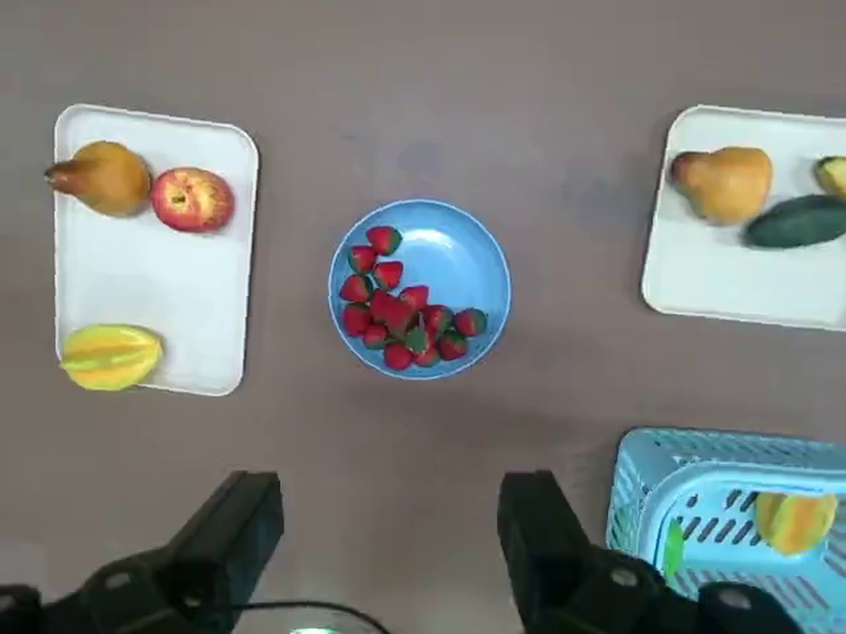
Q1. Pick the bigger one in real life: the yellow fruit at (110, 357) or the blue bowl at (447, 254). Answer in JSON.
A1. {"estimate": "blue bowl"}

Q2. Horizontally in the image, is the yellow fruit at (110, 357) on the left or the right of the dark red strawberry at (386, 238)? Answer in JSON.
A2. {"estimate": "left"}

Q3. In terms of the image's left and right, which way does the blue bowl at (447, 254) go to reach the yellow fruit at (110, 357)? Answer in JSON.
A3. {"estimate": "left"}

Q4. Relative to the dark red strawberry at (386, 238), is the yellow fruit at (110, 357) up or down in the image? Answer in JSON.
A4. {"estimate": "down"}

